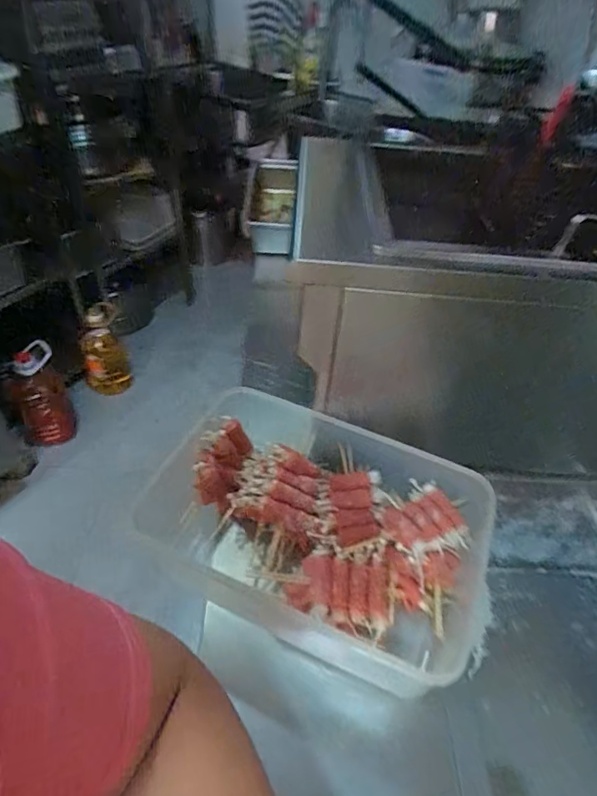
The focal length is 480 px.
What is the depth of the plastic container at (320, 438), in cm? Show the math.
Opposite edges: (157, 472), (490, 621)
True size ~ 38.1 cm
Apparent size = sqrt((490 - 157)**2 + (621 - 472)**2) = 365 px
Depth = focal length * true size / apparent size = 480 * 38.1 / 365 = 50.1 cm
